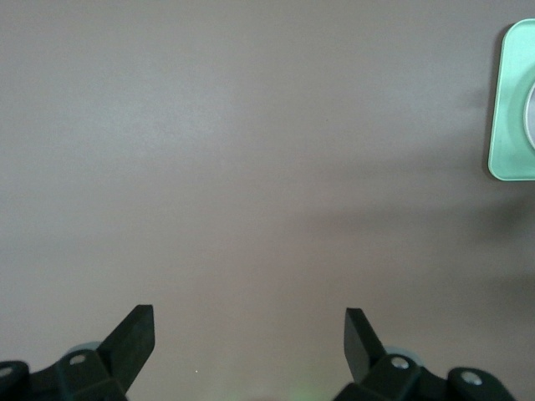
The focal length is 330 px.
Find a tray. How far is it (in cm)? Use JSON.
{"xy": [512, 109], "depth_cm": 56.2}
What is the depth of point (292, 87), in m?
0.558
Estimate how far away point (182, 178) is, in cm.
58.7
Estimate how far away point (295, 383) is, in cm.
66.4
